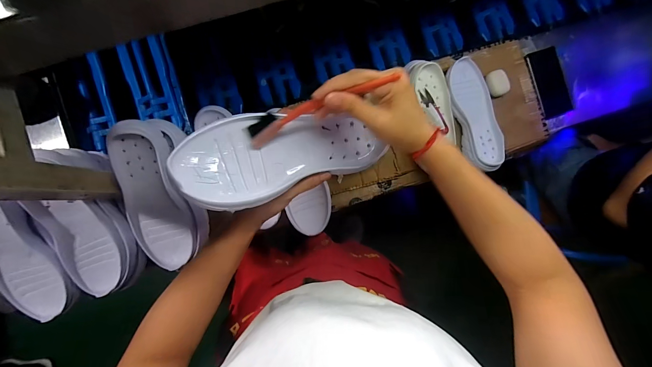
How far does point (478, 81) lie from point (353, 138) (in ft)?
1.426

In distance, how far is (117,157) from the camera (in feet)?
1.556

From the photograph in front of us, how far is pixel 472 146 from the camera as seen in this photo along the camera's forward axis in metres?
0.626

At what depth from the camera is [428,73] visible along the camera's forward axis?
593mm

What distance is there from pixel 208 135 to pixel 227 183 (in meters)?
0.053

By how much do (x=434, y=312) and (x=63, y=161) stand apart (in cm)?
102.5

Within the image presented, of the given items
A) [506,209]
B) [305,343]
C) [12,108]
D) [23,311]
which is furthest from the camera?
[23,311]

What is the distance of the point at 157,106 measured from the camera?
659mm

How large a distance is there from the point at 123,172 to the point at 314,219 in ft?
1.142

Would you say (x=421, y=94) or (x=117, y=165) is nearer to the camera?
(x=117, y=165)

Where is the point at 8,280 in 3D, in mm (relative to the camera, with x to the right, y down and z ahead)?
(-560, 171, 515)

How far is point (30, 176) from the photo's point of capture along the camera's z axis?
35.3 cm

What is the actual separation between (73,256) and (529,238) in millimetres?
705

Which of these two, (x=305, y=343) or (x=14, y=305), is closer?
(x=305, y=343)

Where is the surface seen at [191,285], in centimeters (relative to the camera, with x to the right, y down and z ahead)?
(-16.0, 12.1, 34.5)

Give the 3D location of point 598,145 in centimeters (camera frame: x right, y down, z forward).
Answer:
(82.8, -11.5, 88.5)

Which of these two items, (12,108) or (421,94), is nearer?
(12,108)

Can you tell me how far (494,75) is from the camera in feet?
2.156

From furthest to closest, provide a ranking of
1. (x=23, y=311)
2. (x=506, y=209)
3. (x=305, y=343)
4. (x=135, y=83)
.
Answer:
1. (x=135, y=83)
2. (x=23, y=311)
3. (x=506, y=209)
4. (x=305, y=343)

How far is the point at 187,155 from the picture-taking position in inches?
11.26

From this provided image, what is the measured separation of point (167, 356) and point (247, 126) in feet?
0.873

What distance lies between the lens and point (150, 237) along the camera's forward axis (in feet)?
1.772

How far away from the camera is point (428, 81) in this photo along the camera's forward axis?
0.595 metres
